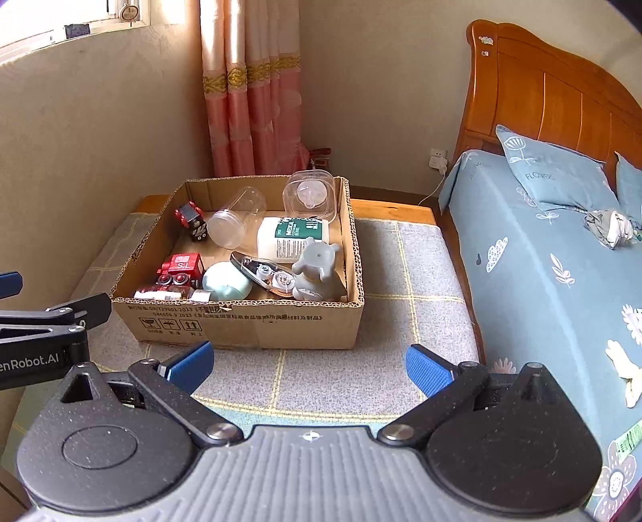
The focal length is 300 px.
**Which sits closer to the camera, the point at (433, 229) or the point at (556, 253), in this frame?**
The point at (433, 229)

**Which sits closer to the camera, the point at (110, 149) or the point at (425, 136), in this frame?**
The point at (110, 149)

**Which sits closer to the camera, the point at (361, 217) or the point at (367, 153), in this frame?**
The point at (361, 217)

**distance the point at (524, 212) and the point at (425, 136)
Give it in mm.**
708 mm

